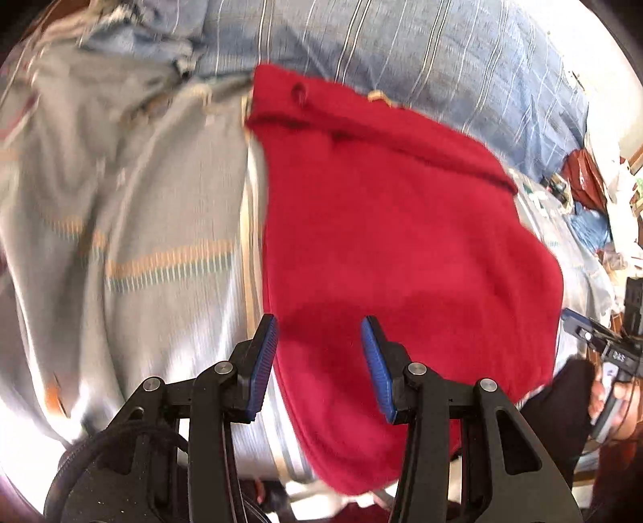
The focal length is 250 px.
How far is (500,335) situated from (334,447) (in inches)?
6.41

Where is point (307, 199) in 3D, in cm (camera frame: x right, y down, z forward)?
(-0.7, -4.5, 17.0)

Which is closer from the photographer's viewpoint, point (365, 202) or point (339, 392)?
point (339, 392)

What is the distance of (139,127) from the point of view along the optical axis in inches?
7.30

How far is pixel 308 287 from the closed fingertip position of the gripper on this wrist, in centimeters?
2.5

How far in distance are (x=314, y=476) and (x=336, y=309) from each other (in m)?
0.113

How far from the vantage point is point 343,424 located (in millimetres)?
118

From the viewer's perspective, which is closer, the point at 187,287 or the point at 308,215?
the point at 187,287

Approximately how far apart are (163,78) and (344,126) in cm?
26.6

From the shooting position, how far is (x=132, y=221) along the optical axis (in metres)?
0.132

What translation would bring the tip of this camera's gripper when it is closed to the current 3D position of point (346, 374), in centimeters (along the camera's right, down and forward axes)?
(1.6, 2.8, -0.2)

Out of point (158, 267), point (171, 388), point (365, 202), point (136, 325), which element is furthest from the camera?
point (365, 202)

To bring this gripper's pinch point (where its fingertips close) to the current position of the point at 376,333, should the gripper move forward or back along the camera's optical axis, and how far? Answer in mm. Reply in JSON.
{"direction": "back", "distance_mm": 33}

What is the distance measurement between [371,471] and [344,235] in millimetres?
158

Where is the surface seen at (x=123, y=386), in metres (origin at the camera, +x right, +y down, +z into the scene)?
(-0.112, 0.071, 0.096)

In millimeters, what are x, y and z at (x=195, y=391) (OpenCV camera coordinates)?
(-38, 40, 63)

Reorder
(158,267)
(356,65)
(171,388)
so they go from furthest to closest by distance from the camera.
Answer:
(356,65) > (158,267) > (171,388)

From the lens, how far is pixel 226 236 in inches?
6.17

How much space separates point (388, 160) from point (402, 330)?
0.158 metres

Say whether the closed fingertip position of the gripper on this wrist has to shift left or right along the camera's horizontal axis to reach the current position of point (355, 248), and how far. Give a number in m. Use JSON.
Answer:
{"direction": "right", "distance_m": 0.025}

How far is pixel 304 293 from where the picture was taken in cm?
14.1

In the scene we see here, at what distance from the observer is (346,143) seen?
217mm

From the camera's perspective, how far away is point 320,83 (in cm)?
30.6

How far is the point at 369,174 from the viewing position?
0.202 meters

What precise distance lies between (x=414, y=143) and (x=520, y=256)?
0.178 m

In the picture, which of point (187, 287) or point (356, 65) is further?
point (356, 65)

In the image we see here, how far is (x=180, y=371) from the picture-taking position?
11.4cm
